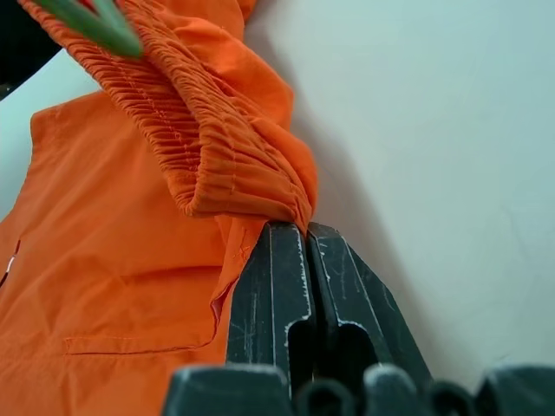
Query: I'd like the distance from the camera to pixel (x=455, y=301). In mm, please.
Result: Approximately 103 millimetres.
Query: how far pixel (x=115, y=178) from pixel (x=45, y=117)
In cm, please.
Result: 11.9 centimetres
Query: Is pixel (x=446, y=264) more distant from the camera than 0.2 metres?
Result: No.
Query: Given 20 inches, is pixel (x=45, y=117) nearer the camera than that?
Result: Yes.
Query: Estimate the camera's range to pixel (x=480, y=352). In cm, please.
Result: I'd estimate 9.3 centimetres.
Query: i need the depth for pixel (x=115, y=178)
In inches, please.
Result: Close to 8.5 inches.
